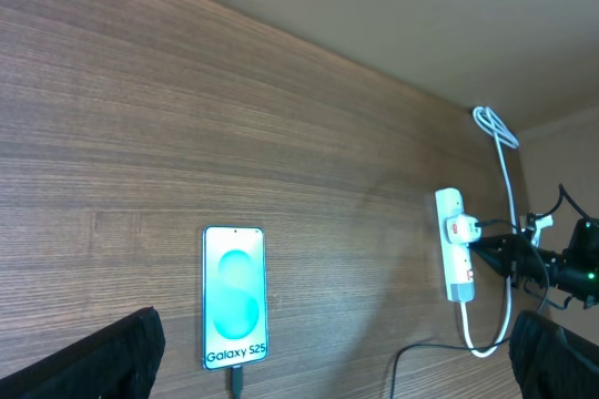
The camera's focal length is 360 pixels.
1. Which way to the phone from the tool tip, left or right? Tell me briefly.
Relative to my fingers, the phone is on my left.
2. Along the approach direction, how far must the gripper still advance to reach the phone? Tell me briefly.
Depth-wise, along the approach, the phone lies in front of the fingers by 0.224 metres.
